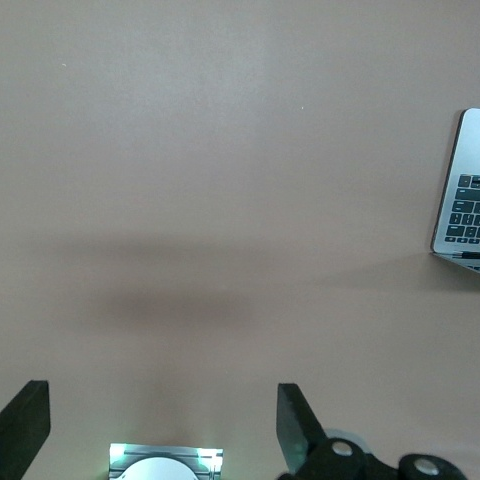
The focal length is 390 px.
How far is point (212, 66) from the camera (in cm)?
52.0
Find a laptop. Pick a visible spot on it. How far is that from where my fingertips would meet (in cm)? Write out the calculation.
Where the fingertips would meet: at (164, 390), depth ≈ 16.4 cm
Laptop: at (469, 237), depth ≈ 58.1 cm
Forward = object depth − fingertip depth = 58.1 − 16.4 = 41.7 cm
Right of the fingertips ≈ 43.4 cm
Down from the fingertips ≈ -7.3 cm
Straight-line distance = √(forward² + right² + down²) = √(41.7² + 43.4² + (-7.3)²) = 60.6 cm
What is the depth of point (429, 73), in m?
0.529
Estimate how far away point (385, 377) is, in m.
0.638
